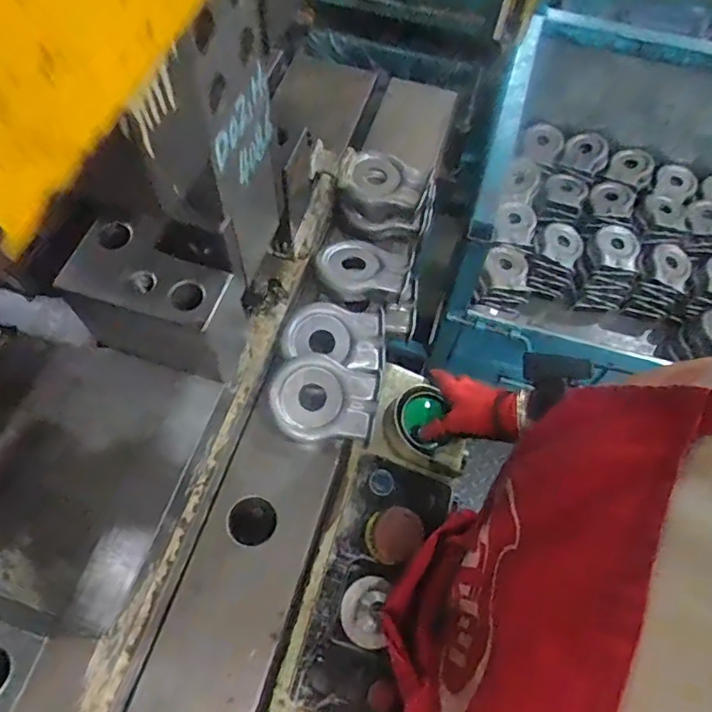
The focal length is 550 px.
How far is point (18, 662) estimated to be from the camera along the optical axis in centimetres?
32.0

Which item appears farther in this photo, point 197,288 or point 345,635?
point 345,635

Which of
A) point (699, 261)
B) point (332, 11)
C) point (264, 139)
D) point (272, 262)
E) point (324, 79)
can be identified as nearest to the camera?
point (264, 139)

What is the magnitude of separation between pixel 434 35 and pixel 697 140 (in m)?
0.713

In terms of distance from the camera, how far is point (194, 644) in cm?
53.0

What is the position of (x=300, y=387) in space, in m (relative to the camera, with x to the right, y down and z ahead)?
(-0.061, 0.034, 0.600)

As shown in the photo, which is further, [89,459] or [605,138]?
[605,138]

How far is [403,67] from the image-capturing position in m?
1.596

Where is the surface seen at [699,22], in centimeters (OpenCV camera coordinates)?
(95.4, -92.7, 151.6)

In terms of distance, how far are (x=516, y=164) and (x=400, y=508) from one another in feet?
2.792

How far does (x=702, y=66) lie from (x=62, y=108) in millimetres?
1053

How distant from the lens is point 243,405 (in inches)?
23.46

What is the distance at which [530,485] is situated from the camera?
30.4cm

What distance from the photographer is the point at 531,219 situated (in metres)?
1.138

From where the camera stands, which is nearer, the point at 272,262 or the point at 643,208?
the point at 272,262

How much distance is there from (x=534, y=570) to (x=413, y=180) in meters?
0.574

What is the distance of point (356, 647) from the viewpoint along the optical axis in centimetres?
54.5

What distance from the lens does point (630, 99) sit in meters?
1.005

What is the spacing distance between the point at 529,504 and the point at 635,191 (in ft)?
3.427

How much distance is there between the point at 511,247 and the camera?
1.116m

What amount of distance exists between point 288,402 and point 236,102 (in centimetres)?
32.3

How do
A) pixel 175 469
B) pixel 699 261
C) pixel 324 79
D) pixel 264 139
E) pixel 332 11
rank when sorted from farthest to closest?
pixel 332 11, pixel 699 261, pixel 324 79, pixel 175 469, pixel 264 139

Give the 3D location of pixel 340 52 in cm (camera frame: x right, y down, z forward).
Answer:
(-4.7, -91.4, 164.3)
